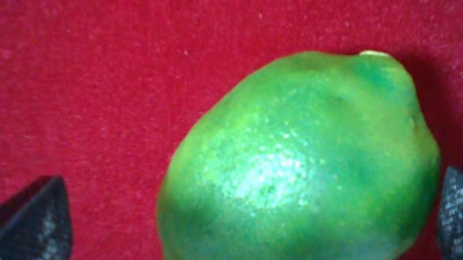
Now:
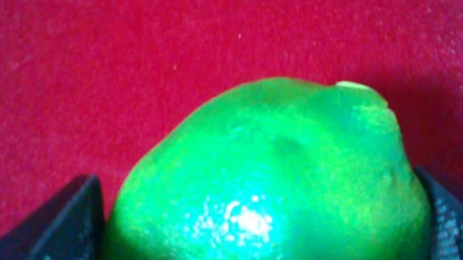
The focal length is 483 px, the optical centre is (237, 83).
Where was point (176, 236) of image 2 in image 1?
moved
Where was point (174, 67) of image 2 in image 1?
[186, 52]
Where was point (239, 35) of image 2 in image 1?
[260, 15]
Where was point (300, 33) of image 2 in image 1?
[330, 12]
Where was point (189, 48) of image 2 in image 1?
[203, 30]
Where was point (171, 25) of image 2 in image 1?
[182, 4]
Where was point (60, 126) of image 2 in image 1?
[58, 121]
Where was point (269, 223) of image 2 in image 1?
moved
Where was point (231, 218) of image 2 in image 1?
moved
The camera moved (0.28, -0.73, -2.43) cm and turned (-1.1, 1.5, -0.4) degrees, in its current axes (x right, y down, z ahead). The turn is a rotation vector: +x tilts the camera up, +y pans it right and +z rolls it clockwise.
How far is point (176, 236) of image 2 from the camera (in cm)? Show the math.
In image 1: it moved, so can't triangulate
Depth: about 8.3 cm
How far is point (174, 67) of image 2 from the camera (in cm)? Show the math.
In image 1: (186, 52)
Lens distortion: small
Corrected for the turn = (186, 52) rotated by (1.1, -1.5, 0.4) degrees = (173, 42)
Parallax in y = 42 - 67 = -25 px
Pixels from centre = 42 - 83 = -41 px
Depth = (focal length * move down - pixels from centre * move ahead) / parallax = (483 * (-0.73) - (-41) * (-2.43)) / (-25) = (-352.59 - 99.63) / (-25) = -452.22 / (-25) = 18.1 cm
